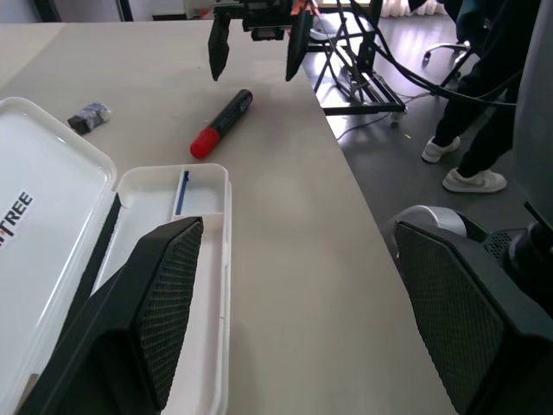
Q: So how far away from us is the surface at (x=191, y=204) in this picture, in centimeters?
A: 27 centimeters
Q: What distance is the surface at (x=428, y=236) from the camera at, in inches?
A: 3 inches
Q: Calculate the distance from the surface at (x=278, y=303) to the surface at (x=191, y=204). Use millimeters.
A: 109 millimeters
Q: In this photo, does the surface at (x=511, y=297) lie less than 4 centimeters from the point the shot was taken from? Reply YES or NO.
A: NO
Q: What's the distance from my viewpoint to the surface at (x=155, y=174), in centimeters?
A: 28 centimeters
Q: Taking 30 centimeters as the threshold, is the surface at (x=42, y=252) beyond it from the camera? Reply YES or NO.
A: NO
